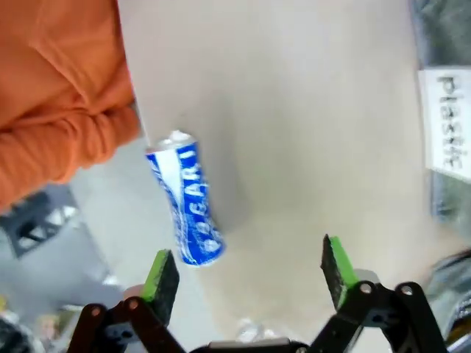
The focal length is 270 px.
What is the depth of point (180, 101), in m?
0.260
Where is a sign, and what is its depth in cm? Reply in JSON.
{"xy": [444, 120], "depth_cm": 20.0}
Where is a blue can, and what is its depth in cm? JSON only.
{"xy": [184, 205], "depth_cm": 25.0}
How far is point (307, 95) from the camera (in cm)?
24.3
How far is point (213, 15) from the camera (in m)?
0.227
